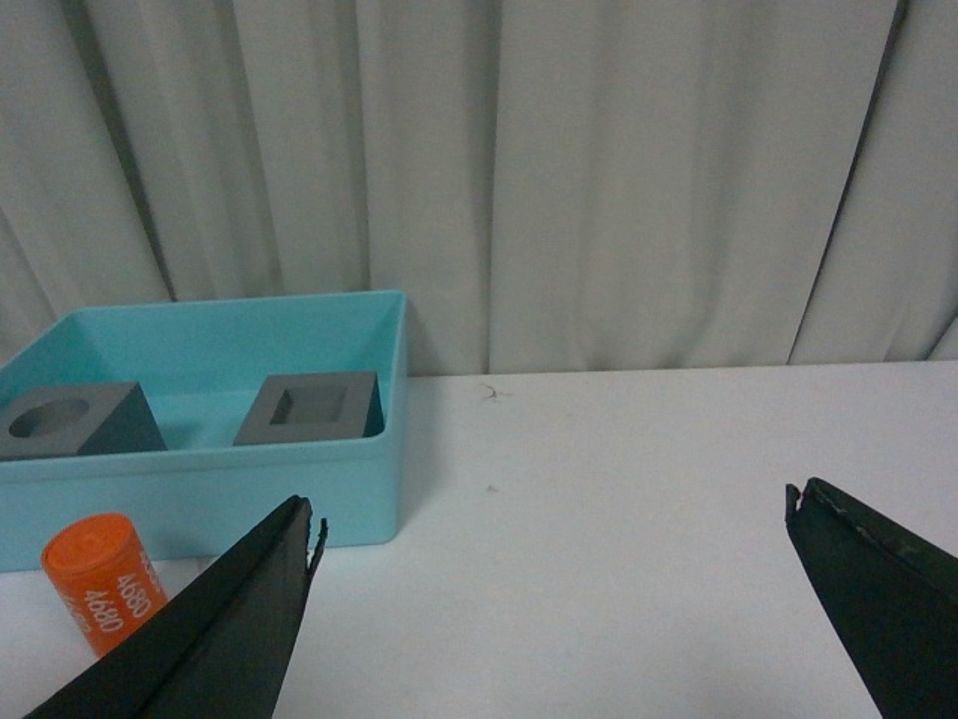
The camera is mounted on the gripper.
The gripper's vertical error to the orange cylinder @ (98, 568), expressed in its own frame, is 7 inches down.
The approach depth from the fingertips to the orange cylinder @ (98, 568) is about 6 inches.
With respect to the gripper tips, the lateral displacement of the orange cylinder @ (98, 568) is 8 inches left.
